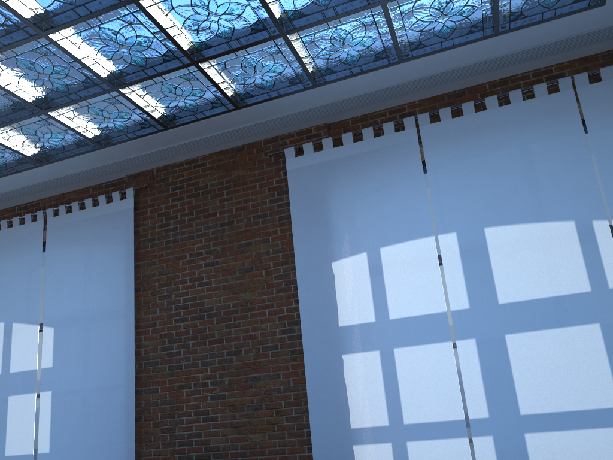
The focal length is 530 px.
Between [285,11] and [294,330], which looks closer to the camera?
[285,11]

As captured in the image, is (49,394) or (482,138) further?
(49,394)

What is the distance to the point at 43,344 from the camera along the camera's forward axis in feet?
19.1

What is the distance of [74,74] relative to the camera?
427 centimetres

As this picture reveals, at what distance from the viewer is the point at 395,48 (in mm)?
4324

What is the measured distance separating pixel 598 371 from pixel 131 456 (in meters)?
4.21

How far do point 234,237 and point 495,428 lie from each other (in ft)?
9.76

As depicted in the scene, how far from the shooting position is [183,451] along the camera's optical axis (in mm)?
5063

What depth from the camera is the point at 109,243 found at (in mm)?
5843

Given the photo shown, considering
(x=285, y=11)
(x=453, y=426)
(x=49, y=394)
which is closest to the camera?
(x=285, y=11)

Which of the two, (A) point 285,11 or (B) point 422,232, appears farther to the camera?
(B) point 422,232

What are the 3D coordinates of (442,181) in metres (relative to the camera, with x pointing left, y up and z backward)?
(-1.22, 0.62, -4.73)

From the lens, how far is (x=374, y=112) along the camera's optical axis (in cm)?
524

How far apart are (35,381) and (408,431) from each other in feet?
13.2

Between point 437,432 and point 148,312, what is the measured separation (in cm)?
311

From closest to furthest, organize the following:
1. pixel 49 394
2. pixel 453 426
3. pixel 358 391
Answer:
pixel 453 426 → pixel 358 391 → pixel 49 394

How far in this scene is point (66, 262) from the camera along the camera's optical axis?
5987mm

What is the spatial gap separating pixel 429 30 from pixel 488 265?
1.95 metres

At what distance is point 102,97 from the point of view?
460 centimetres

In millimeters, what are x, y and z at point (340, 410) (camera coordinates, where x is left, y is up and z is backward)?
(-292, -1375, -4578)

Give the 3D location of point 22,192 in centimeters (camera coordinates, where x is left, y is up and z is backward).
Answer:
(334, 69, -623)

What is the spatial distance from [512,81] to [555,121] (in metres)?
0.60

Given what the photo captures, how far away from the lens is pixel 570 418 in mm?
3986
